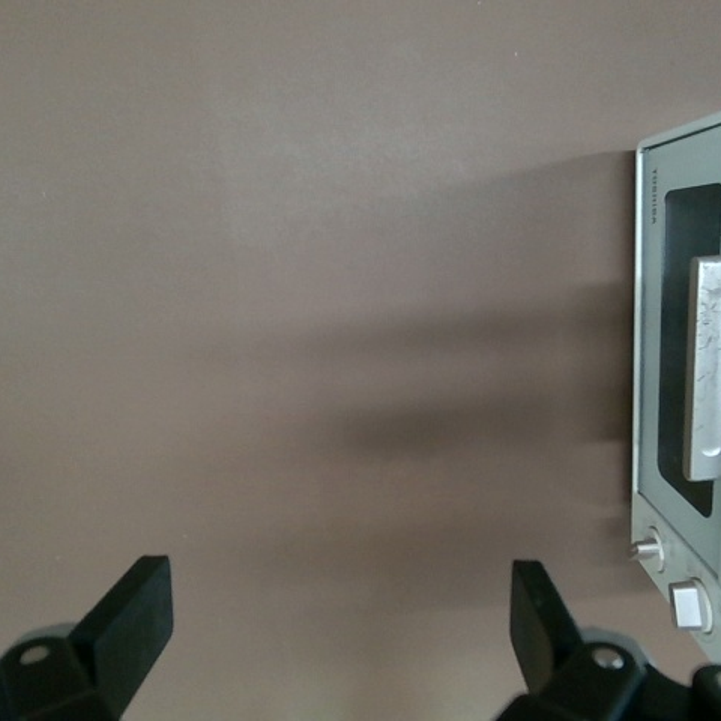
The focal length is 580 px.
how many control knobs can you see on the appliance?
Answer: Two knobs are visible.
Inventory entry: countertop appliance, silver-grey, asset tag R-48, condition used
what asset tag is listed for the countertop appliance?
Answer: The asset tag is R-48.
The handle at (x=717, y=368) sits on which side of the fingers, left or right?
Answer: right
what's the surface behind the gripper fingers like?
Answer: It's a plain, smooth brownish-beige surface with soft shadows on it.
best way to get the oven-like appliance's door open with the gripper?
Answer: grip the handle and pull gently
